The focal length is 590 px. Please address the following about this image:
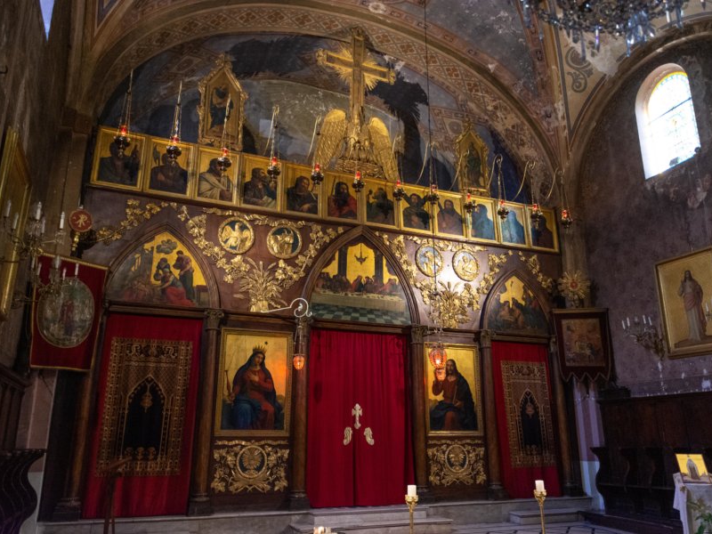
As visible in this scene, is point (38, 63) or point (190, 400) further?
point (190, 400)

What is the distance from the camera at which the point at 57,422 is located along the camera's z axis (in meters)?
9.22

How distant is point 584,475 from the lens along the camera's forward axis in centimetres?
1233

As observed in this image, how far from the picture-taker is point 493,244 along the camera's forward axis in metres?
13.2

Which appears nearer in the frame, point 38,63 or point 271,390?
point 38,63

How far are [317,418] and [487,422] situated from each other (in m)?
3.54

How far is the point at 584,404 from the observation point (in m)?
12.6

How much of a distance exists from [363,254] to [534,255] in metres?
4.20

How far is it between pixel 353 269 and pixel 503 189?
4890 millimetres

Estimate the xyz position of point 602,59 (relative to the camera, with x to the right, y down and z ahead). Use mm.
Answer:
(5238, -4407, 12532)

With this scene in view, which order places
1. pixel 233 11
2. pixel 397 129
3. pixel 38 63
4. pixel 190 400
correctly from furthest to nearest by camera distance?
pixel 397 129 → pixel 233 11 → pixel 190 400 → pixel 38 63

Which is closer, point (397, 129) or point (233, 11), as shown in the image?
point (233, 11)

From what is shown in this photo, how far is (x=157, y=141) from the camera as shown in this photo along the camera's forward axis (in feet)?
35.6

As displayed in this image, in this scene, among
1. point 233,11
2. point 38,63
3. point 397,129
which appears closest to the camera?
point 38,63

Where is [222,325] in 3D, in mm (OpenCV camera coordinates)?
(-2366, 1037, 10485)

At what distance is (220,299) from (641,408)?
26.8 ft

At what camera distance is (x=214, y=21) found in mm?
12015

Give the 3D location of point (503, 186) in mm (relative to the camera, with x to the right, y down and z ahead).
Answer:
(3629, -1984, 14550)

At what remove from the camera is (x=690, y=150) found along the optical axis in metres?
11.3

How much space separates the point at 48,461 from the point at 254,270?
4505 millimetres

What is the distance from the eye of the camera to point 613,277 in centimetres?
1267

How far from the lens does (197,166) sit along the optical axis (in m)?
11.1

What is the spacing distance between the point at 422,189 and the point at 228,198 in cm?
426
